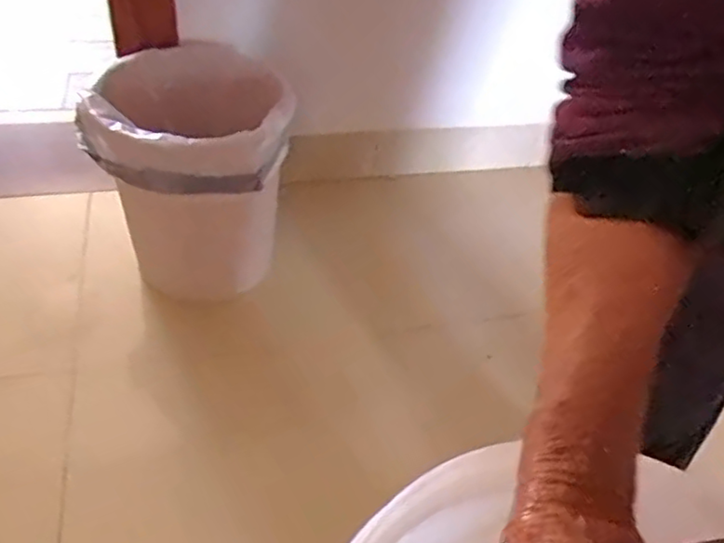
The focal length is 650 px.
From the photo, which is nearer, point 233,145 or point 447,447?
point 233,145

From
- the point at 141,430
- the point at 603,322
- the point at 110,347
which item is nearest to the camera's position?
the point at 603,322

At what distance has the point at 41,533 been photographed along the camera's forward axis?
3.067 ft

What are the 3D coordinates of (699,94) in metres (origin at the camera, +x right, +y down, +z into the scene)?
(0.138, -0.073, 0.268)

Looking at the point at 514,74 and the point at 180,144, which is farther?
the point at 514,74

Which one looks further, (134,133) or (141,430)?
(141,430)

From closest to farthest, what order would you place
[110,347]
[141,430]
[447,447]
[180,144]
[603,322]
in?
[603,322]
[180,144]
[141,430]
[447,447]
[110,347]

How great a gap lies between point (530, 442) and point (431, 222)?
0.817 m

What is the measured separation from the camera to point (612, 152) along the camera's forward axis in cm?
28.3

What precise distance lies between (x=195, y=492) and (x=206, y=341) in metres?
0.260

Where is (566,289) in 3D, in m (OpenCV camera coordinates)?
(0.090, 0.008, 0.287)

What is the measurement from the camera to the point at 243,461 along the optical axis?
105.8 centimetres

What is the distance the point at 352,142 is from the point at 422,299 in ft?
1.104

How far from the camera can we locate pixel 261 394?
3.409 ft

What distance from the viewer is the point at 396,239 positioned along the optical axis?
3.454 ft

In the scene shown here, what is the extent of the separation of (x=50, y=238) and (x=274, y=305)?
0.434m

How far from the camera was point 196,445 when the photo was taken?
1.028 metres

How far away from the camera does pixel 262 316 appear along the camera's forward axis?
98.4 centimetres

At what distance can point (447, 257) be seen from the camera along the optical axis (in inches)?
41.09

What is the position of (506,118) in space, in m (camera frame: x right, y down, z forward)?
(0.278, -0.294, 1.252)

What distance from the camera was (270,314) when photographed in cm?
98.7

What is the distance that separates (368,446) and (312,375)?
16.8 cm

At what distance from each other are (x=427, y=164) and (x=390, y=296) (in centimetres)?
34.4
